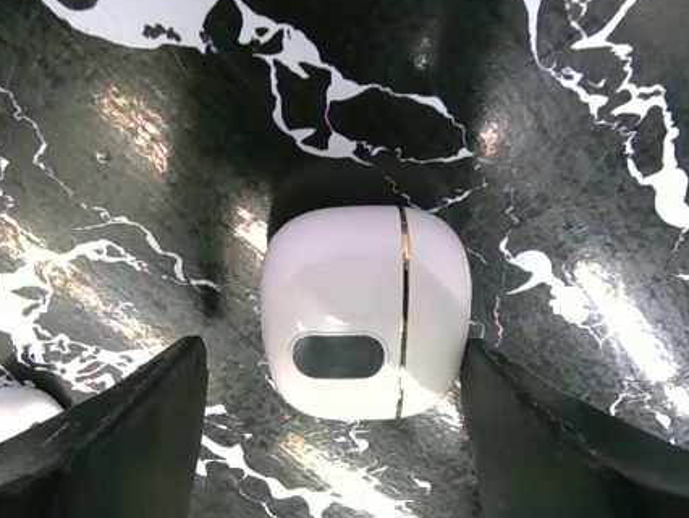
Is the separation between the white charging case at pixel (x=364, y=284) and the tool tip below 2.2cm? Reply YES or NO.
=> NO
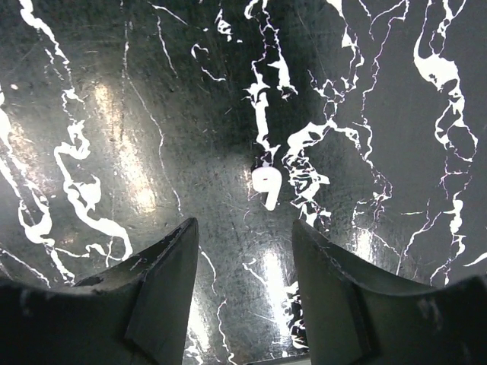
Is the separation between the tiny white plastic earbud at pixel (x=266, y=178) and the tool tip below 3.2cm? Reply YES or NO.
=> NO
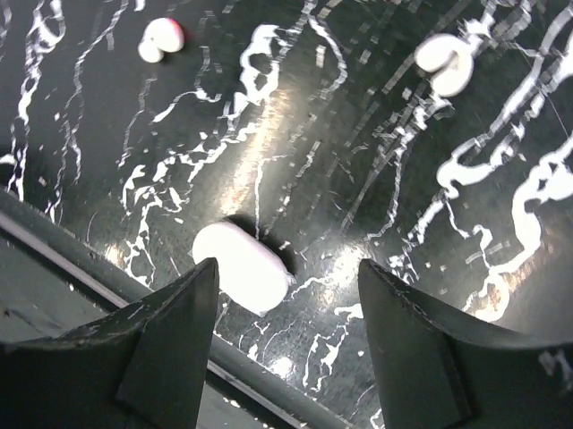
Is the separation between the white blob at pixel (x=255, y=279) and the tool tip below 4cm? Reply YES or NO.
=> NO
